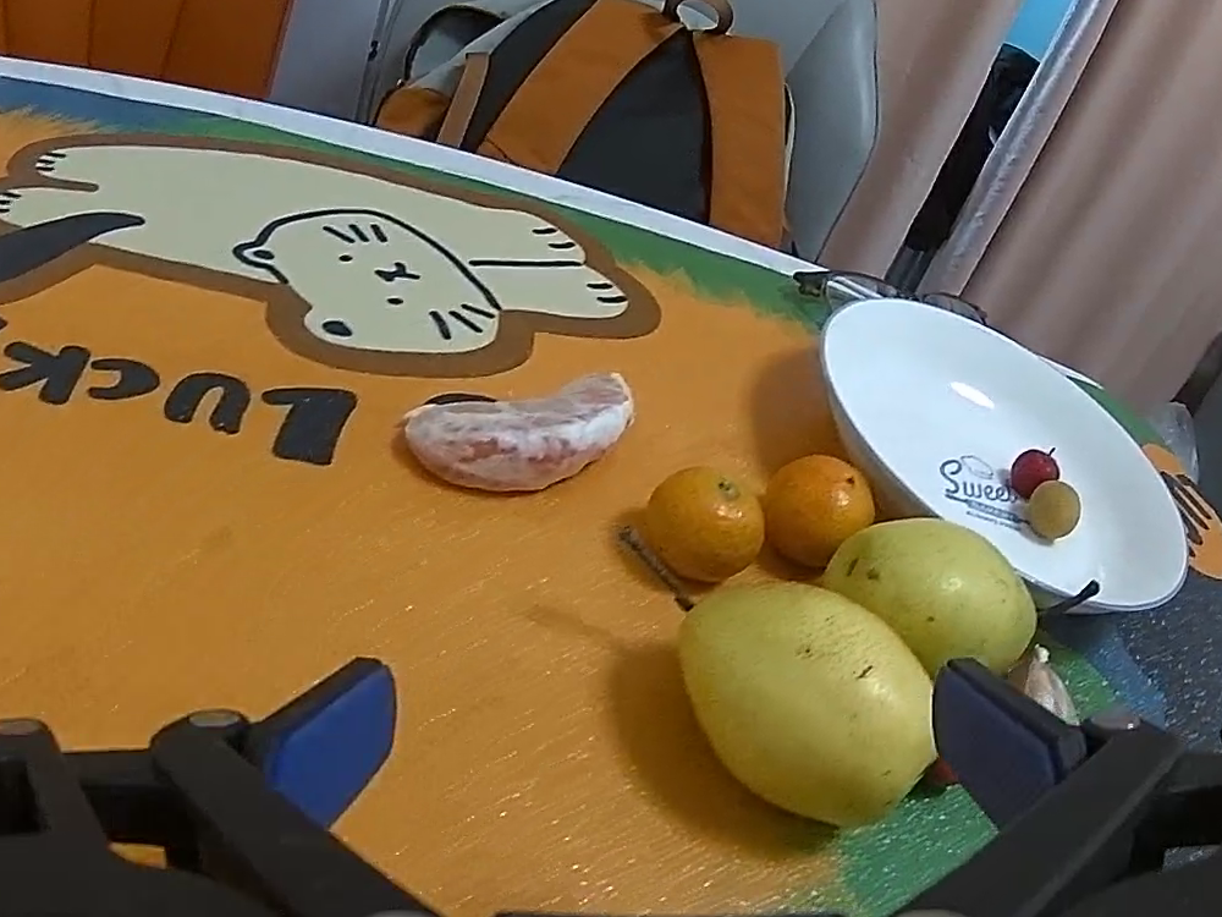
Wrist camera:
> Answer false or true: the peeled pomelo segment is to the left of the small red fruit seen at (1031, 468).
true
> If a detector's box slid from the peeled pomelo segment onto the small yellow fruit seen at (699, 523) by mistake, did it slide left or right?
right
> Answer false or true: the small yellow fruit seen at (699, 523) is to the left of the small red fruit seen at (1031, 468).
true
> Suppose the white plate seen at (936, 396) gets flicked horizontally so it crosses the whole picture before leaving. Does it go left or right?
left
